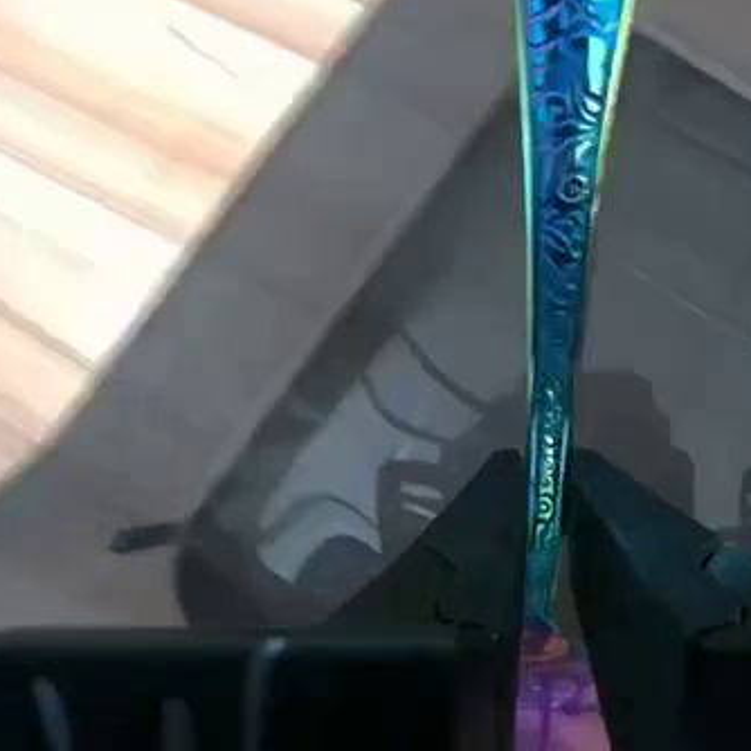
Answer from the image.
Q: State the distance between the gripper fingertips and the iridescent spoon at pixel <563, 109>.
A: About 5.4 centimeters straight-line.
